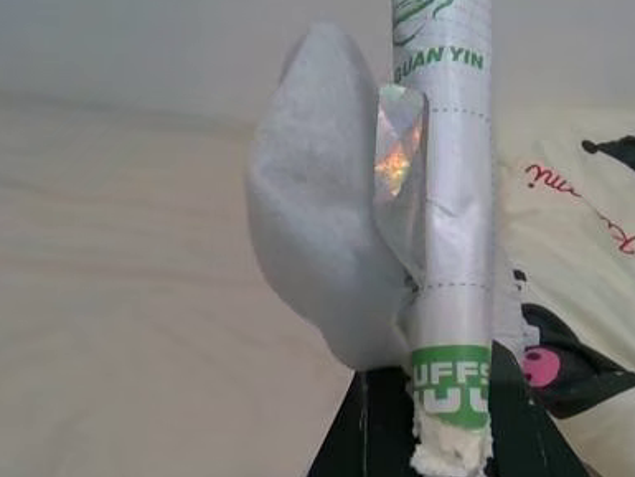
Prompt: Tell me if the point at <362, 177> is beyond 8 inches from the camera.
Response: nope

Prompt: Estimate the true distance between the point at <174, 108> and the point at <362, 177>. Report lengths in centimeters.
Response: 89.8 centimeters

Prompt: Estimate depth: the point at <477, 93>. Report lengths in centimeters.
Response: 8.4 centimeters

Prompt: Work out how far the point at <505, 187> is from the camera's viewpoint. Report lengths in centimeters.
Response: 72.7 centimeters

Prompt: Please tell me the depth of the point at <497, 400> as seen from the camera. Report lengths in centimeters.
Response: 7.8 centimeters

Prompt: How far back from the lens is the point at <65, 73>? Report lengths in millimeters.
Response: 937 millimeters

